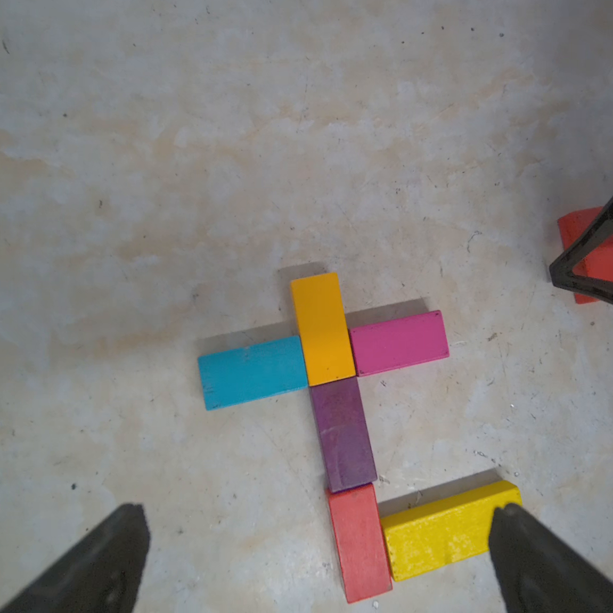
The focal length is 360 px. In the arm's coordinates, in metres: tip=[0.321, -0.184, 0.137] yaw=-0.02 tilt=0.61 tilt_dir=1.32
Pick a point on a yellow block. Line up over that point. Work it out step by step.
Yellow block: pixel (436, 534)
Where the gripper would land: (274, 424)
Error right in the picture ≈ 0.094 m
Error up in the picture ≈ -0.059 m
Picture right, in the arm's axes = (cos(yaw), sin(yaw)) = (cos(-0.02), sin(-0.02)) = (1.000, -0.020)
Picture up, in the arm's axes = (-sin(yaw), cos(yaw)) = (0.020, 1.000)
Move = error right * picture right + error up * picture up = 0.094 * (1.000, -0.020) + (-0.059) * (0.020, 1.000) = (0.093, -0.061) m
Goal = tip + move = (0.321, -0.184) + (0.093, -0.061) = (0.414, -0.245) m
Distance to move = sqrt(0.093^2 + (-0.061)^2) = 0.111 m
Lined up before moving (within 0.02 m)? 0.111 >= 0.02, so no
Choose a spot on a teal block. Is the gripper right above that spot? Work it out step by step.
Teal block: pixel (255, 372)
Where the gripper would land: (274, 424)
Error right in the picture ≈ -0.012 m
Error up in the picture ≈ 0.030 m
Picture right, in the arm's axes = (cos(yaw), sin(yaw)) = (cos(-0.02), sin(-0.02)) = (1.000, -0.020)
Picture up, in the arm's axes = (-sin(yaw), cos(yaw)) = (0.020, 1.000)
Move = error right * picture right + error up * picture up = -0.012 * (1.000, -0.020) + 0.030 * (0.020, 1.000) = (-0.011, 0.030) m
Goal = tip + move = (0.321, -0.184) + (-0.011, 0.030) = (0.310, -0.154) m
Distance to move = sqrt((-0.011)^2 + 0.030^2) = 0.032 m
Lined up (within 0.02 m)? 0.032 >= 0.02, so no
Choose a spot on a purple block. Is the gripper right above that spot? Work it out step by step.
Purple block: pixel (340, 421)
Where the gripper would land: (274, 424)
Error right in the picture ≈ 0.038 m
Error up in the picture ≈ 0.003 m
Picture right, in the arm's axes = (cos(yaw), sin(yaw)) = (cos(-0.02), sin(-0.02)) = (1.000, -0.020)
Picture up, in the arm's axes = (-sin(yaw), cos(yaw)) = (0.020, 1.000)
Move = error right * picture right + error up * picture up = 0.038 * (1.000, -0.020) + 0.003 * (0.020, 1.000) = (0.038, 0.002) m
Goal = tip + move = (0.321, -0.184) + (0.038, 0.002) = (0.359, -0.182) m
Distance to move = sqrt(0.038^2 + 0.002^2) = 0.038 m
Lined up (within 0.02 m)? 0.038 >= 0.02, so no
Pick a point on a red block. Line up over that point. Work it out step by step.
Red block: pixel (351, 505)
Where the gripper would land: (274, 424)
Error right in the picture ≈ 0.043 m
Error up in the picture ≈ -0.041 m
Picture right, in the arm's axes = (cos(yaw), sin(yaw)) = (cos(-0.02), sin(-0.02)) = (1.000, -0.020)
Picture up, in the arm's axes = (-sin(yaw), cos(yaw)) = (0.020, 1.000)
Move = error right * picture right + error up * picture up = 0.043 * (1.000, -0.020) + (-0.041) * (0.020, 1.000) = (0.042, -0.042) m
Goal = tip + move = (0.321, -0.184) + (0.042, -0.042) = (0.363, -0.226) m
Distance to move = sqrt(0.042^2 + (-0.042)^2) = 0.059 m
Lined up before moving (within 0.02 m)? 0.059 >= 0.02, so no
